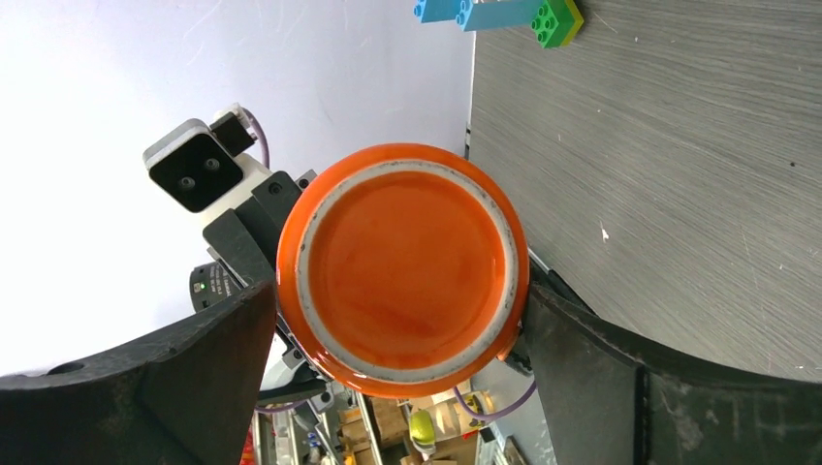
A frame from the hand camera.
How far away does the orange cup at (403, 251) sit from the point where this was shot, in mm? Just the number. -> 134
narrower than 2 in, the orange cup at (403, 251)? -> no
